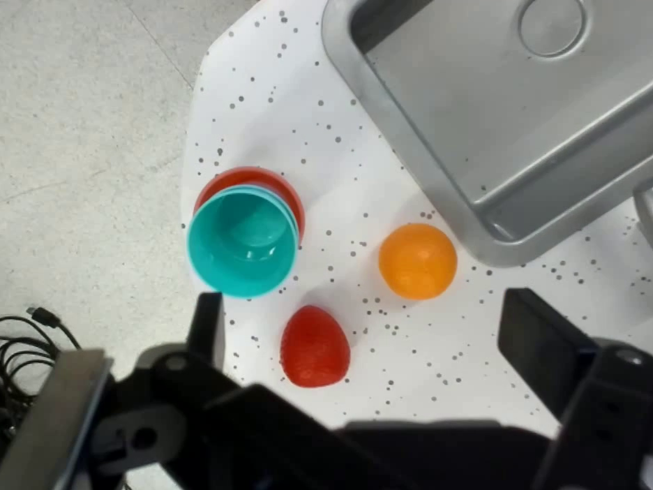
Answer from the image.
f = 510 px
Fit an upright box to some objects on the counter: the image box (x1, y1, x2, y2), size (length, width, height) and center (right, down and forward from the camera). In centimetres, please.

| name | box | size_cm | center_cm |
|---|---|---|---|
| orange fruit | [379, 223, 457, 300] | [3.7, 3.7, 3.7] | [4.8, 0.6, 28.9] |
| red plastic strawberry | [280, 305, 350, 387] | [3.8, 3.7, 3.7] | [-0.6, 5.7, 30.4] |

